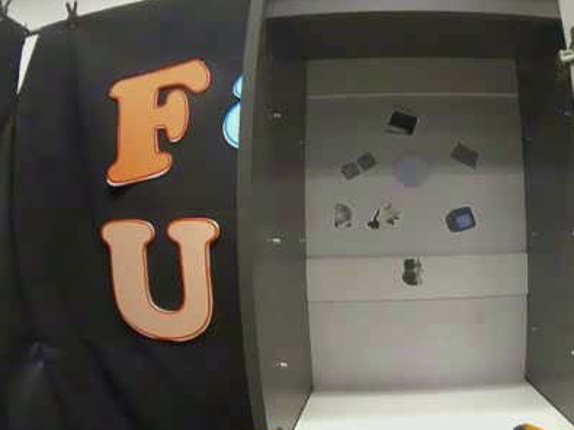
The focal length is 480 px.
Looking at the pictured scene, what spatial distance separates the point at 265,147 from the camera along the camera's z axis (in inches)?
19.22

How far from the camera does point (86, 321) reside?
99.1 cm

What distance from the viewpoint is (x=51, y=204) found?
1044 millimetres

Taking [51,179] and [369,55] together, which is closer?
[369,55]

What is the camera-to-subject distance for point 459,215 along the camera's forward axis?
67.1 cm

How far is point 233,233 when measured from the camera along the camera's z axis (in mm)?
922

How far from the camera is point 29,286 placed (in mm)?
995

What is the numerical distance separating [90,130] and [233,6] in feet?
1.51

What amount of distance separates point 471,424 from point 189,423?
2.133 ft

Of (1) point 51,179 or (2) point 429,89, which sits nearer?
(2) point 429,89

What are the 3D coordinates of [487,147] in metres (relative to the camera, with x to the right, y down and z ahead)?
(0.300, -0.122, 0.672)

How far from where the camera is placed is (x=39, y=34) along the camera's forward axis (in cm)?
115.1

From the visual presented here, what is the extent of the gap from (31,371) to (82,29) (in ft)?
3.19

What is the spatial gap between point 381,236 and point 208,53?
25.20 inches

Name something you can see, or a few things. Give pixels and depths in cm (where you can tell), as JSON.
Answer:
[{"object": "grey shoe cabinet", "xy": [406, 60]}, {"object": "white shelf", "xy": [414, 427], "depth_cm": 48.6}]

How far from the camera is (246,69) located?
1.473ft

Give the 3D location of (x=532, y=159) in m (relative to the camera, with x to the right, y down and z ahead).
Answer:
(0.343, -0.096, 0.607)

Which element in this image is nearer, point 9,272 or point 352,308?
point 352,308
